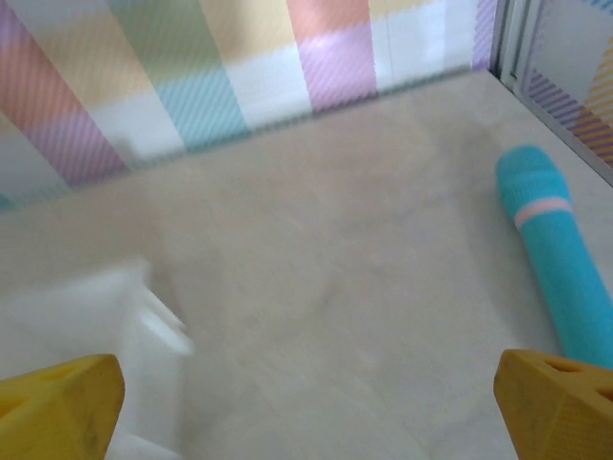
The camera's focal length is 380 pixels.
The gripper is, relative to the teal cylinder at (560, 260) in this image, on the left.
To line up with the gripper, the containers at (106, 327) should be shifted sideways, as seen in the image, to the right.
